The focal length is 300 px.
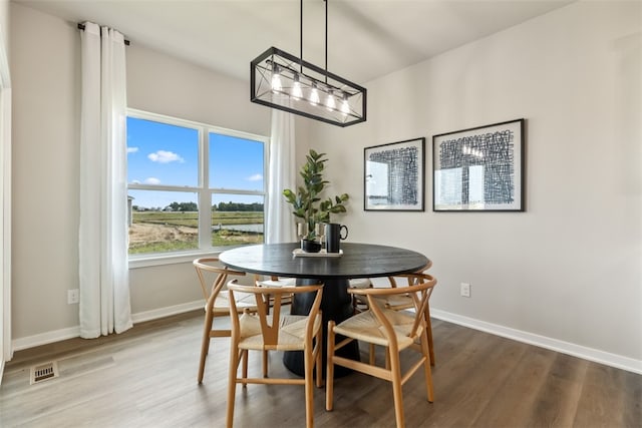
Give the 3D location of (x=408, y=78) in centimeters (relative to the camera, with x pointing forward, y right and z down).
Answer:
(337, 98, -151)

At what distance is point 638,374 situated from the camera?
2066mm

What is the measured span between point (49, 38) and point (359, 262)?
312 cm

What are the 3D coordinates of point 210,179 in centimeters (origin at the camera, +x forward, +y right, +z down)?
(360, -132, -41)

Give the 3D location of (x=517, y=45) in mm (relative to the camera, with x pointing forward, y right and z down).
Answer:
(2627, 1702, -1463)

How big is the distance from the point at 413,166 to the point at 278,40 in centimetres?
187

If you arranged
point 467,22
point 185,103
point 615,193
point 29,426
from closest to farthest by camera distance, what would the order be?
point 29,426, point 615,193, point 467,22, point 185,103

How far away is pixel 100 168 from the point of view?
265cm

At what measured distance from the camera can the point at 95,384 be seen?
1914 mm

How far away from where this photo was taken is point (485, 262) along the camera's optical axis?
284cm

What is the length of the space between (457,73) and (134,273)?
375 cm

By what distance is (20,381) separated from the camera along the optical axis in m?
1.93

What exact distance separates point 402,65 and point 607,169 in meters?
2.11

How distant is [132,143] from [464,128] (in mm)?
3313

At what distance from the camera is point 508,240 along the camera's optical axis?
8.84 ft

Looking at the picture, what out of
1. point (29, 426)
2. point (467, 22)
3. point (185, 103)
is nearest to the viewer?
point (29, 426)

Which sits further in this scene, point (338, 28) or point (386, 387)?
point (338, 28)

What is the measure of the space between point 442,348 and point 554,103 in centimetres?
217

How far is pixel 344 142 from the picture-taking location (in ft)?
13.2

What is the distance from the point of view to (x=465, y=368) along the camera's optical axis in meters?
2.14

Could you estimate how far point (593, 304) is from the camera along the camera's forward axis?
2.29m

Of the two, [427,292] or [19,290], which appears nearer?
[427,292]
